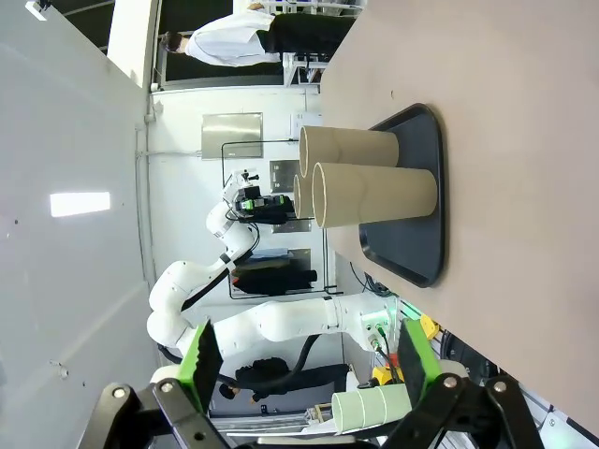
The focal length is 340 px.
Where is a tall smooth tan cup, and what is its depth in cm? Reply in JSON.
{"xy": [350, 194], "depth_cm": 40.2}
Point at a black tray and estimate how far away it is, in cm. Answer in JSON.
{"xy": [406, 247], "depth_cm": 53.0}
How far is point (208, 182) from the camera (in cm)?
416.3
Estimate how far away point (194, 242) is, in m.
4.156
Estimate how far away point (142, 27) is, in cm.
359.1
